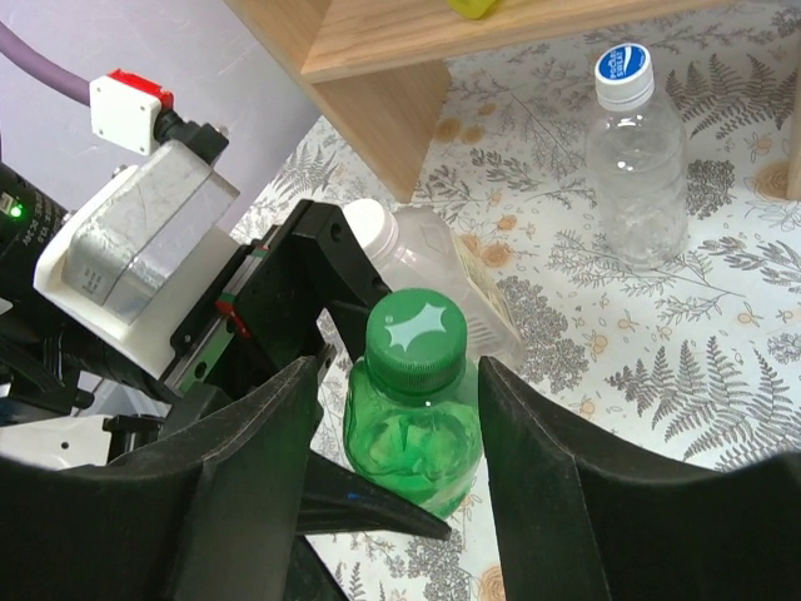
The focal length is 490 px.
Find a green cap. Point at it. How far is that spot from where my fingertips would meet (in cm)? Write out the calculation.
Where the fingertips would meet: pixel (396, 369), depth ≈ 14.9 cm
Green cap: pixel (416, 349), depth ≈ 13.7 cm
Forward = object depth - fingertip depth = 13.7 - 14.9 = -1.2 cm
Right of the fingertips ≈ 0.6 cm
Down from the fingertips ≈ -0.7 cm
Total distance = √(forward² + right² + down²) = √((-1.2)² + 0.6² + (-0.7)²) = 1.5 cm
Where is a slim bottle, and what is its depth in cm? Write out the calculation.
Position in the image: (635, 134)
Edge pixels: (586, 157), (685, 155)
Span in pixels = √((685 - 586)² + (157 - 155)²) = 99 px
Real span ≈ 6.3 cm
Depth = focal length · real span / span in pixels = 490 · 6.3 / 99 = 31.2 cm
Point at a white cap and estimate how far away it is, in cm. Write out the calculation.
Position in the image: (623, 69)
Edge pixels: (622, 44), (627, 110)
Span in pixels = √((627 - 622)² + (110 - 44)²) = 66 px
Real span ≈ 3.6 cm
Depth = focal length · real span / span in pixels = 490 · 3.6 / 66 = 26.7 cm
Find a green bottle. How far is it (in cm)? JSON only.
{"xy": [413, 431], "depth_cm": 16.8}
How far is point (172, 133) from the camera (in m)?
0.147
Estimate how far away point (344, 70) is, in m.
0.417
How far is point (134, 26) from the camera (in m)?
0.595
